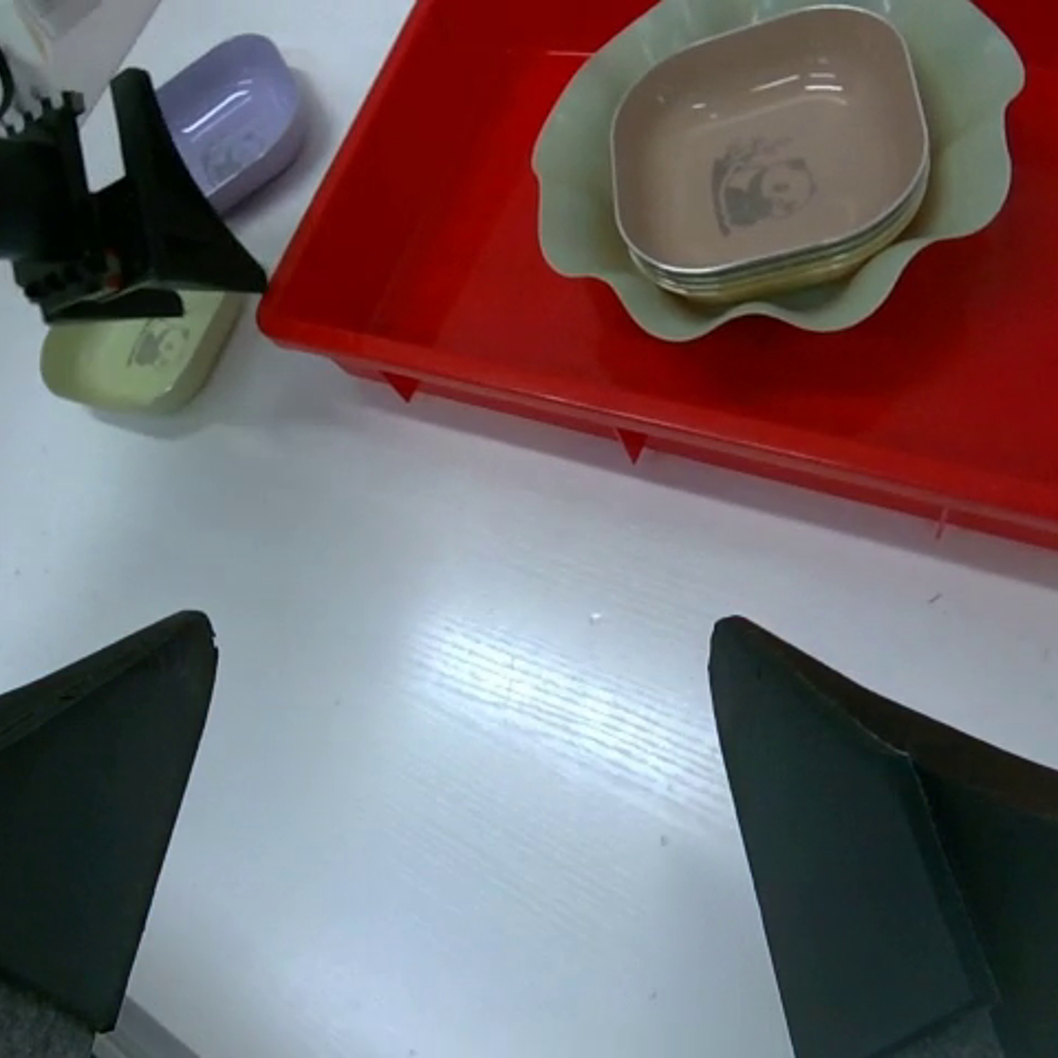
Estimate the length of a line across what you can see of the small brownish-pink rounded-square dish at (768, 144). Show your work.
Physical size ≈ 14.4 cm
Edges: (615, 193), (918, 97)
Size in the image = sqrt((918 - 615)^2 + (193 - 97)^2) = 318 px
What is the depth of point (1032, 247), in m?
0.413
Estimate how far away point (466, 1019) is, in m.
0.385
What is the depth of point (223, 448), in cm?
55.5
